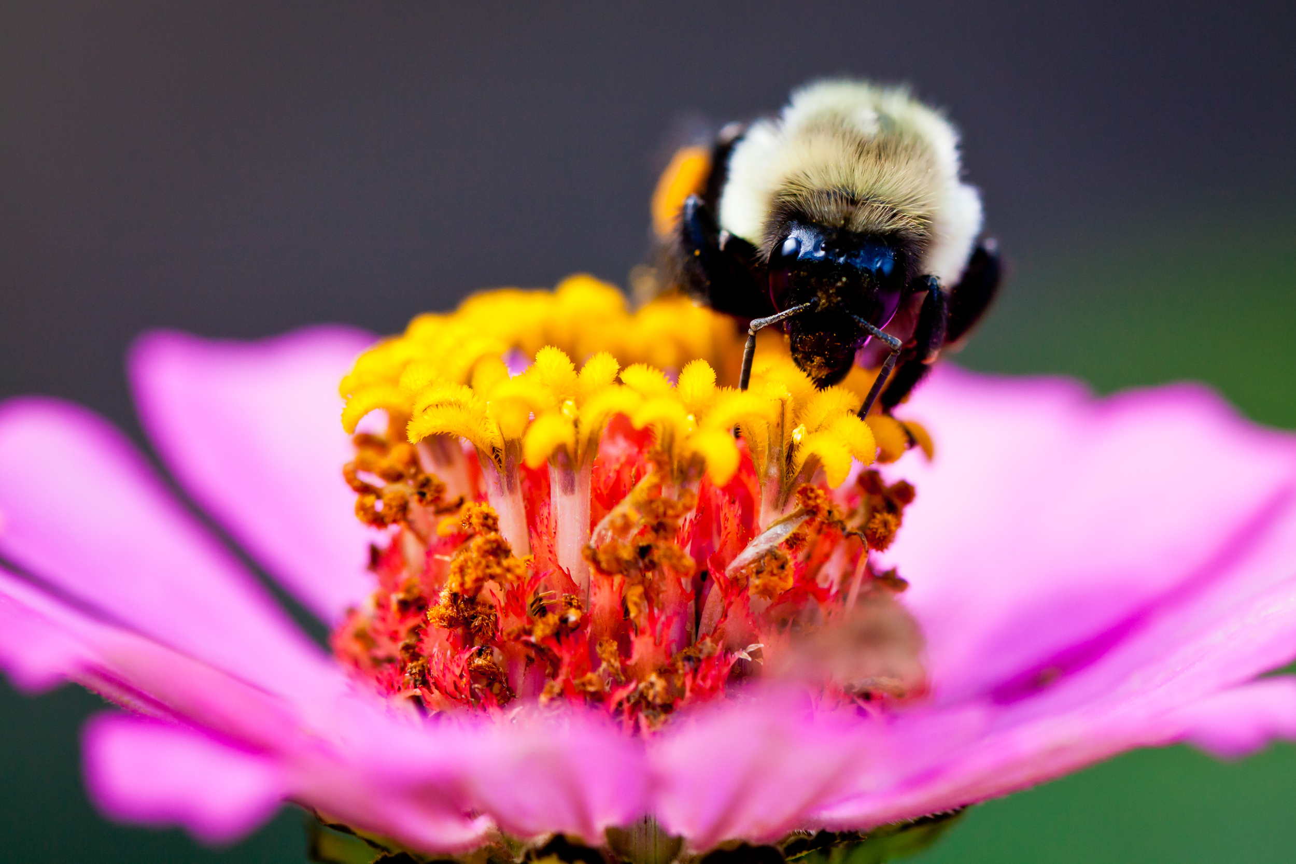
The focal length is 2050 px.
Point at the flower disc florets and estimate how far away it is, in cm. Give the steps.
Location: (618, 514)
Edge pixels: (349, 468), (903, 582)
Span in the image = √((903 - 349)² + (582 - 468)²) = 566 px
Physical span ≈ 1.6 cm
Depth = focal length × physical span / span in the image = 2050 × 1.6 / 566 = 5.8 cm
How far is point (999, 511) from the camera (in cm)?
7.5
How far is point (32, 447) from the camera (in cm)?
6.8
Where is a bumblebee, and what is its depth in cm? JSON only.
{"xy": [835, 234], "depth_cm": 5.5}
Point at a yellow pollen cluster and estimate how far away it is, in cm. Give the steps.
Location: (605, 389)
Edge pixels: (361, 358), (897, 424)
Span in the image = √((897 - 361)² + (424 - 358)²) = 540 px
Physical span ≈ 1.5 cm
Depth = focal length × physical span / span in the image = 2050 × 1.5 / 540 = 5.7 cm
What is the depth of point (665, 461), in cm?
5.6
